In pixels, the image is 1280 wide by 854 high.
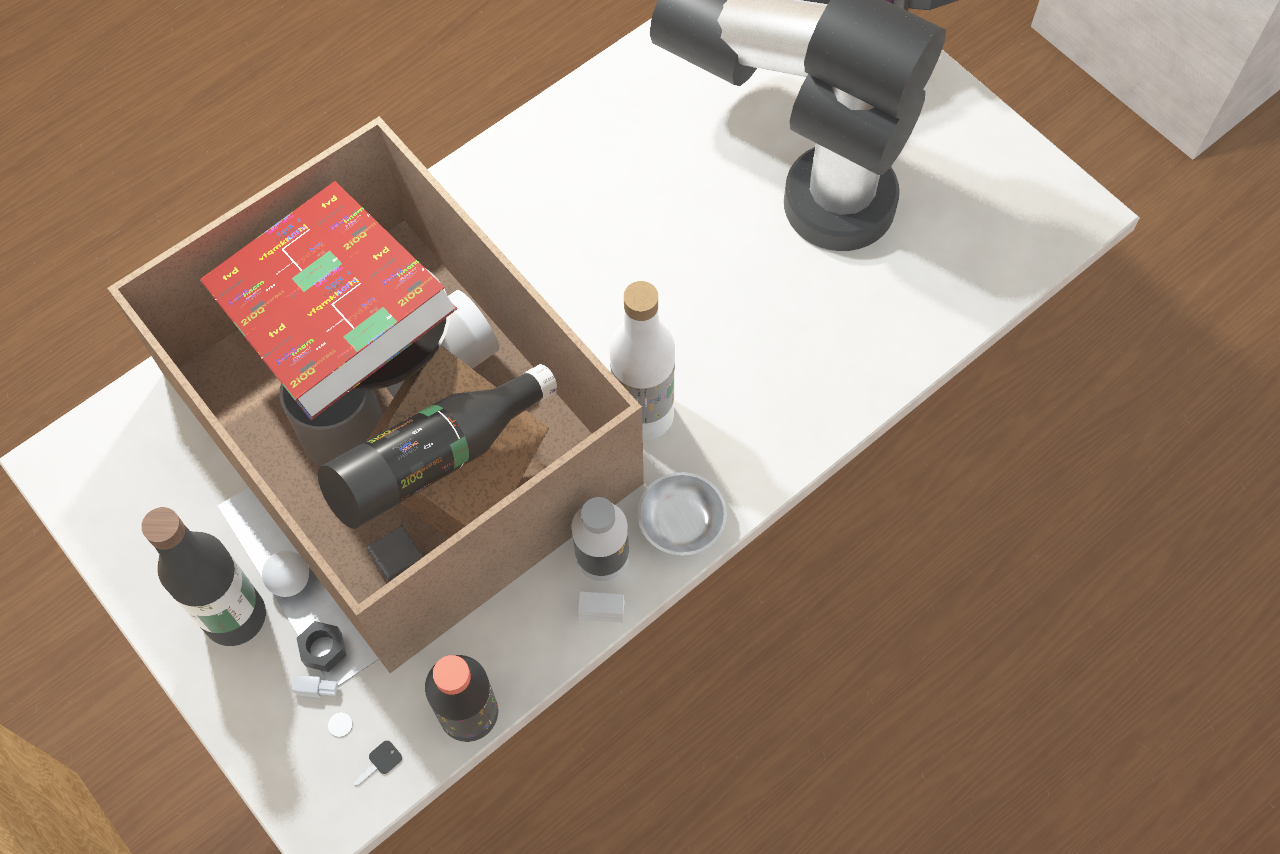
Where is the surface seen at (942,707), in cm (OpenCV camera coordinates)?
(43.3, 40.2, 217.2)

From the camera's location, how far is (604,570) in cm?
140.2

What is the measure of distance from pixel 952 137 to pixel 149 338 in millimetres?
860

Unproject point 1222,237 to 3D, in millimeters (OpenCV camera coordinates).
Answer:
(961, -313, 2502)

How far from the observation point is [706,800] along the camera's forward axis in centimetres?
212.0

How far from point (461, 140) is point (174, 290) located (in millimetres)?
1236

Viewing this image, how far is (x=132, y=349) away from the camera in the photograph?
243.8 centimetres

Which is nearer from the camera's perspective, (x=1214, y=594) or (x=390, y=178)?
(x=390, y=178)

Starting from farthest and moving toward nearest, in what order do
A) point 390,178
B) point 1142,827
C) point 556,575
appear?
point 1142,827, point 390,178, point 556,575

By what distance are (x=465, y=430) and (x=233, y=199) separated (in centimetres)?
141.7

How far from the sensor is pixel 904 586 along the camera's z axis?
88.61 inches

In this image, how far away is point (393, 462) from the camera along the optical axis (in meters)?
1.26

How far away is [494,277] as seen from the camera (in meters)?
1.44

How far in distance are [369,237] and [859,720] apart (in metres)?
1.14

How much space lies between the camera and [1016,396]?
2.38 metres

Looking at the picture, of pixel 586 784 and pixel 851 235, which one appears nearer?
pixel 851 235

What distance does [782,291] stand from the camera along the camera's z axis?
1.56 meters
